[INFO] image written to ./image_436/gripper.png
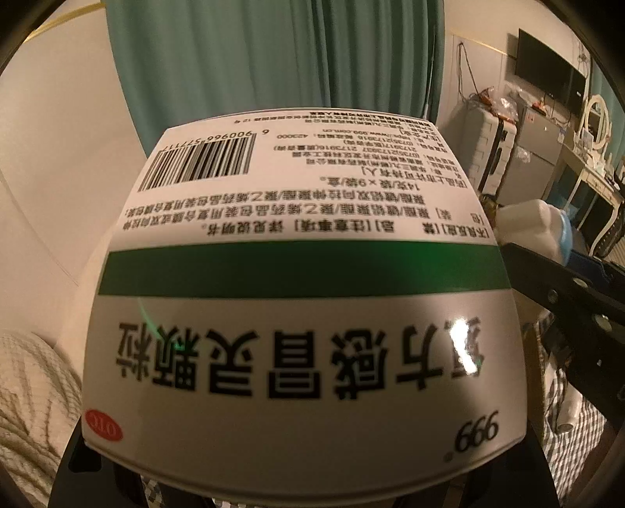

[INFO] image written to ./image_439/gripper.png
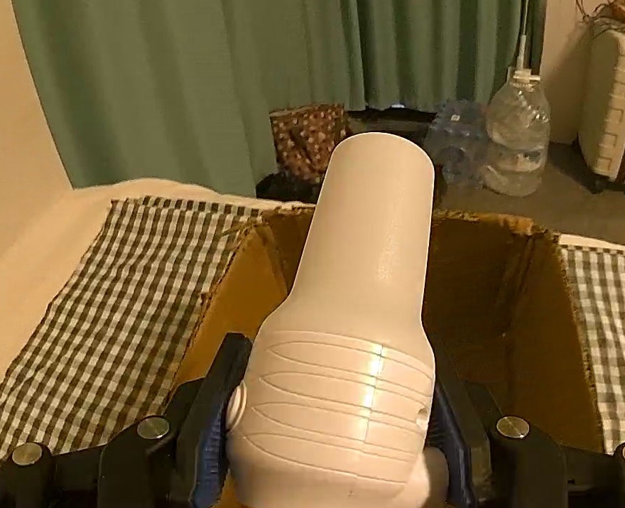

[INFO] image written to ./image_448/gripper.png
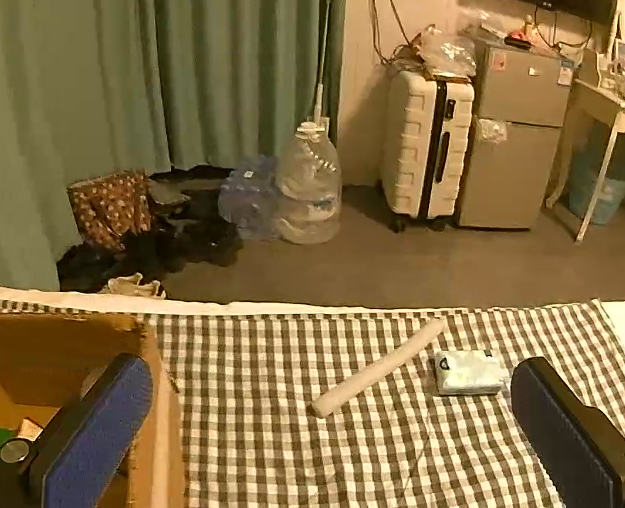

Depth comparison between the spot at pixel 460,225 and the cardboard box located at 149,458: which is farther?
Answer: spot at pixel 460,225
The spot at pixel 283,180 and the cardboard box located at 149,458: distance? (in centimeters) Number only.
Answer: 134.4
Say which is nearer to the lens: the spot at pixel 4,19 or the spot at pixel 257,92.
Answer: spot at pixel 4,19
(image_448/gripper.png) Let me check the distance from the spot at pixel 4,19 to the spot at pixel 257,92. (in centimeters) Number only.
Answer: 121.3
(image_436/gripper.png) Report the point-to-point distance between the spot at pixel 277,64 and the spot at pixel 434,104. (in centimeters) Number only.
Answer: 111.3
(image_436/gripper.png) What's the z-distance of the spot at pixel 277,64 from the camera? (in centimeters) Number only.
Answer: 91.5
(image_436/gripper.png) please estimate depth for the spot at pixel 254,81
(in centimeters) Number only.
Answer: 80.0
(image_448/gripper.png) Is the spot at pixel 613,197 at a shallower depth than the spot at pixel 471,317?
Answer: No.
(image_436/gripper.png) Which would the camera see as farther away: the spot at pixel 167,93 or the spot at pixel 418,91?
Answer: spot at pixel 418,91
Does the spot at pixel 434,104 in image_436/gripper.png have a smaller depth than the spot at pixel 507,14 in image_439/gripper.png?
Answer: Yes.
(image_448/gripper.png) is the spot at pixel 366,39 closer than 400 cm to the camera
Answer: Yes.
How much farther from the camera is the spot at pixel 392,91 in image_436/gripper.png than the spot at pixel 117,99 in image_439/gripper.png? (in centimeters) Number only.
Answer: 57.8
